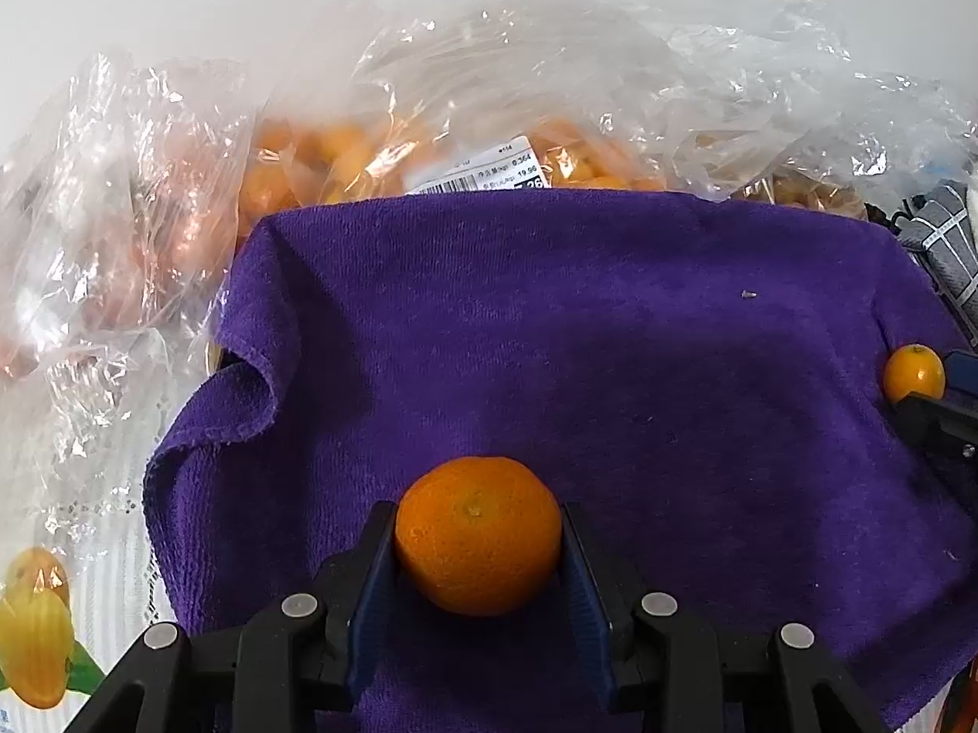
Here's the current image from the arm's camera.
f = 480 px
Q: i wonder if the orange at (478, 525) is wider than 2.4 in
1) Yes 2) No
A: 2
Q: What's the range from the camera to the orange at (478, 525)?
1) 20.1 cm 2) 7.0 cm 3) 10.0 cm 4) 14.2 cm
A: 3
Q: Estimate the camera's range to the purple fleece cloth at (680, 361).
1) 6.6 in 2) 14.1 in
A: 1
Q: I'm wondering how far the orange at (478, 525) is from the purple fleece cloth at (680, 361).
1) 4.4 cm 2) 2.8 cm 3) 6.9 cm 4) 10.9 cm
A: 4
